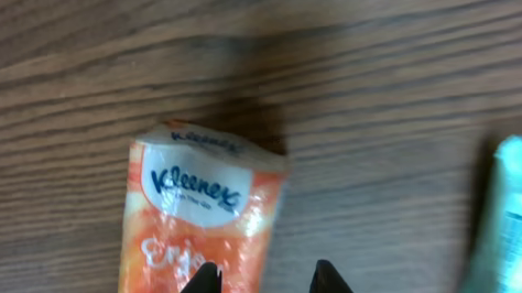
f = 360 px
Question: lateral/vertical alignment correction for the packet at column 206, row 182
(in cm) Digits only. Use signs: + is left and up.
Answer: [1.6, 1.4]

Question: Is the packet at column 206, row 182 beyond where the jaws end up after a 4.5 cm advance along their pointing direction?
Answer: No.

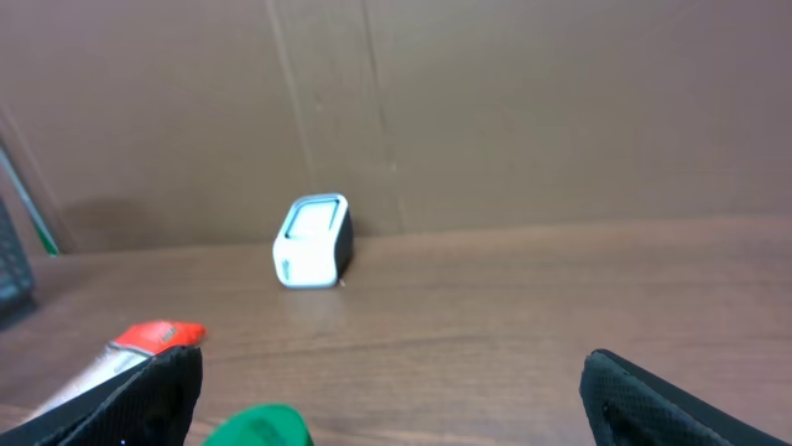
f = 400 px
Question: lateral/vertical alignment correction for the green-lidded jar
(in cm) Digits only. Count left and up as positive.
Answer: [7.4, -13.5]

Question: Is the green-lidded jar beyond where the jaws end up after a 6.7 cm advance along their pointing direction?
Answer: Yes.

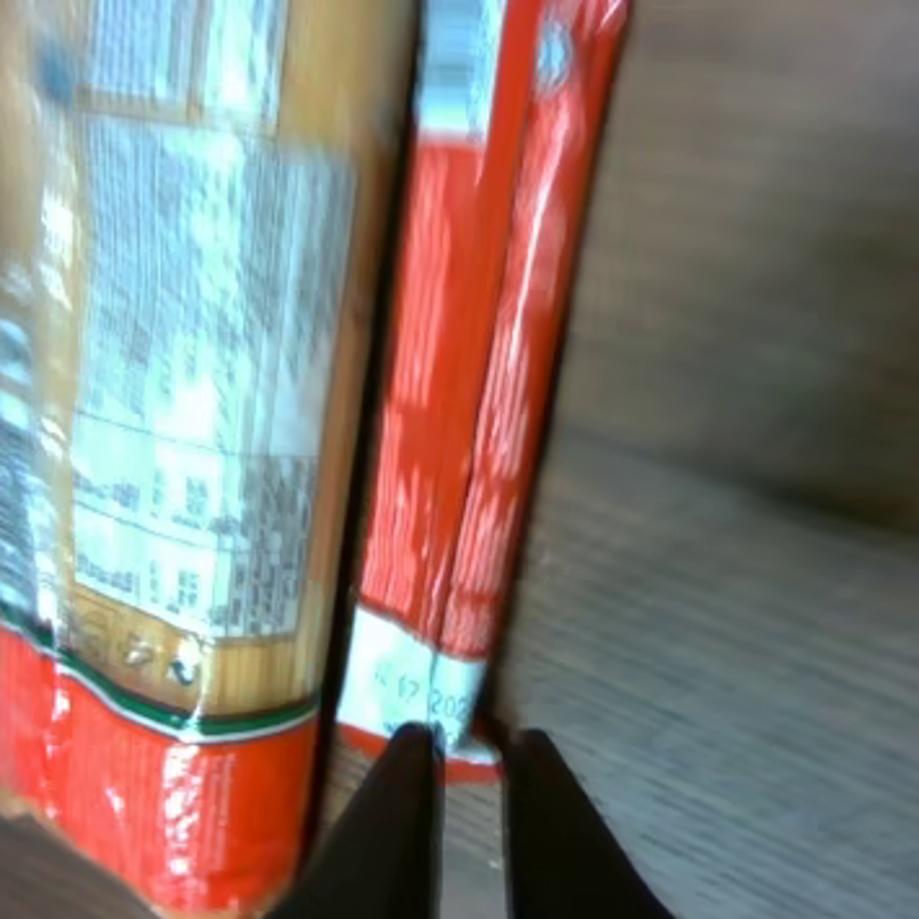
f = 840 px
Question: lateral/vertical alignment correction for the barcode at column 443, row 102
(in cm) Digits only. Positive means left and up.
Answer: [0.6, 6.8]

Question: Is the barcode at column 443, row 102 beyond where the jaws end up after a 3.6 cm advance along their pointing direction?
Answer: Yes.

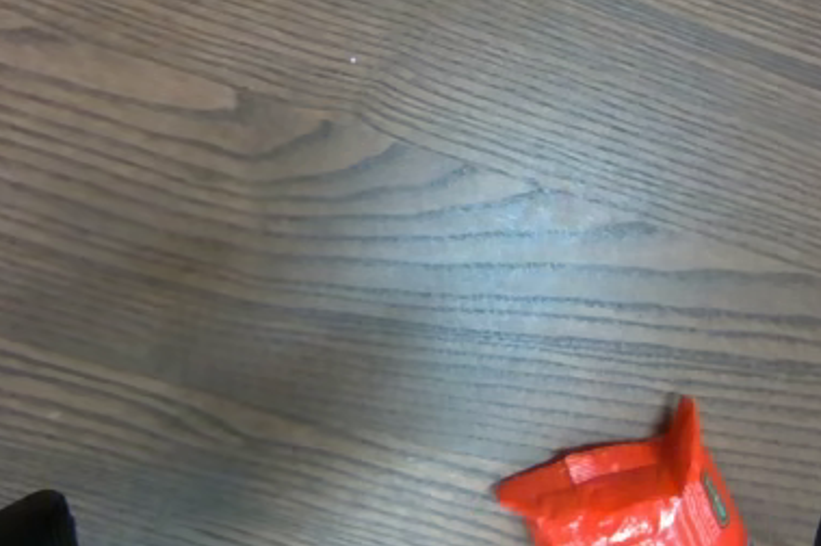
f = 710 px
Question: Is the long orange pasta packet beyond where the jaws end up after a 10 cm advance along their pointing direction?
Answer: Yes.

